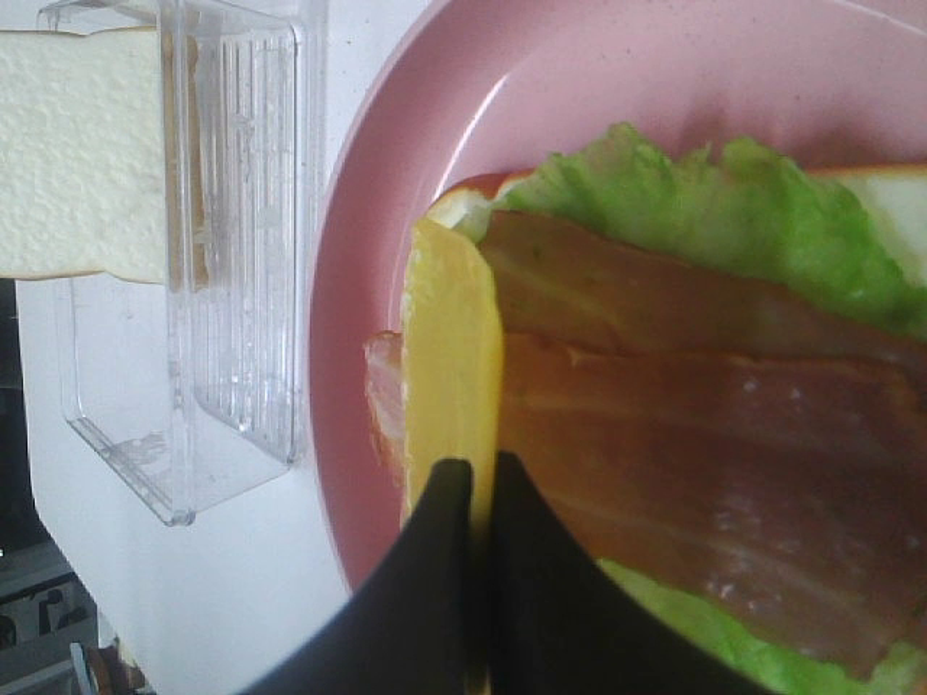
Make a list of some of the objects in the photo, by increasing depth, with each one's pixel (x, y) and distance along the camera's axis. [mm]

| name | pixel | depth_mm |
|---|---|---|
| white bread slice | [895, 196] | 106 |
| bacon slice | [787, 494] | 113 |
| green lettuce leaf | [752, 212] | 118 |
| green lettuce leaf | [784, 671] | 120 |
| bacon slice | [556, 278] | 145 |
| pink plate | [477, 86] | 177 |
| bacon slice | [381, 352] | 187 |
| clear plastic container | [252, 209] | 292 |
| white bread slice | [81, 131] | 294 |

